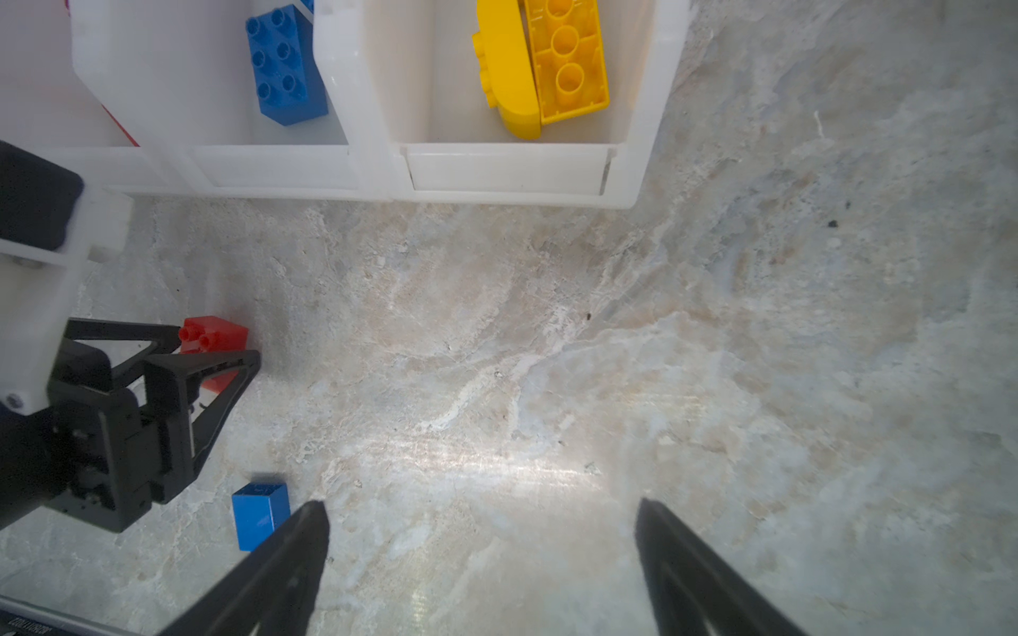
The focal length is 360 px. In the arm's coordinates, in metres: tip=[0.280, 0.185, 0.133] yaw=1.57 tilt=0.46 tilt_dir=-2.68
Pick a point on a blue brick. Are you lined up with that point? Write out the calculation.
Blue brick: at (259, 502)
Where the gripper would land: (525, 396)
Error right in the picture ≈ -0.176 m
Error up in the picture ≈ -0.074 m
Picture right, in the arm's axes = (cos(yaw), sin(yaw)) = (cos(1.57), sin(1.57)) = (0.001, 1.000)
Picture up, in the arm's axes = (-sin(yaw), cos(yaw)) = (-1.000, 0.001)
Move = error right × picture right + error up × picture up = -0.176 × (0.001, 1.000) + (-0.074) × (-1.000, 0.001) = (0.074, -0.176) m
Target = tip + move = (0.280, 0.185) + (0.074, -0.176) = (0.354, 0.009) m
Length of the move = √(0.074² + (-0.176)²) = 0.191 m
Lined up (within 0.02 m)? 0.191 ≥ 0.02, so no
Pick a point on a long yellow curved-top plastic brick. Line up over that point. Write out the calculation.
Long yellow curved-top plastic brick: at (500, 41)
Where the gripper would land: (525, 396)
Error right in the picture ≈ -0.009 m
Error up in the picture ≈ 0.164 m
Picture right, in the arm's axes = (cos(yaw), sin(yaw)) = (cos(1.57), sin(1.57)) = (0.001, 1.000)
Picture up, in the arm's axes = (-sin(yaw), cos(yaw)) = (-1.000, 0.001)
Move = error right × picture right + error up × picture up = -0.009 × (0.001, 1.000) + 0.164 × (-1.000, 0.001) = (-0.164, -0.009) m
Target = tip + move = (0.280, 0.185) + (-0.164, -0.009) = (0.116, 0.176) m
Length of the move = √((-0.164)² + (-0.009)²) = 0.164 m
Lined up to begin with (within 0.02 m)? 0.164 ≥ 0.02, so no
